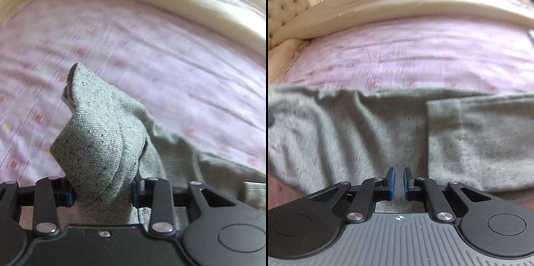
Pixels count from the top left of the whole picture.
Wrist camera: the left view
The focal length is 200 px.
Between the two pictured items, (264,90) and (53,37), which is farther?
(264,90)

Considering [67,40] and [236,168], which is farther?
[67,40]

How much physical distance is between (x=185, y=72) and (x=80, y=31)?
0.893 feet

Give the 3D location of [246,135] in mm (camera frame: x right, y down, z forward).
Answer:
(259, 9, 397)

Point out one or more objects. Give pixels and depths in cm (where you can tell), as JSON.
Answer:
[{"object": "pants", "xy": [100, 136]}, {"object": "cream duvet", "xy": [209, 4], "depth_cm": 57.3}, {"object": "bed sheet", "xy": [129, 51], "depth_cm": 42.1}]

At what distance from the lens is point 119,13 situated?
1.645 ft

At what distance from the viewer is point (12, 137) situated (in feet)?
0.87

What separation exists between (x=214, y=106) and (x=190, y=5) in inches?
15.57

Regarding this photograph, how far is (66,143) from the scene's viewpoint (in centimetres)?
9.9

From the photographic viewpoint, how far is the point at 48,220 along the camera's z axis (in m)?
0.06

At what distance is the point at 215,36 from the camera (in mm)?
580

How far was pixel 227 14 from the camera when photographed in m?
0.58

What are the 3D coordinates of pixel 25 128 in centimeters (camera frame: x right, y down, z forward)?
(-16.9, -0.6, 27.9)

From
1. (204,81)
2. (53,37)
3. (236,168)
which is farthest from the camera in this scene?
(204,81)

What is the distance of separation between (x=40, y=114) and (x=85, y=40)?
0.711 feet

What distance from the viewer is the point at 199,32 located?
563 millimetres

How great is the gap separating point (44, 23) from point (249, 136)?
22.61 inches

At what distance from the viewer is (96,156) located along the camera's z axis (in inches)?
4.02
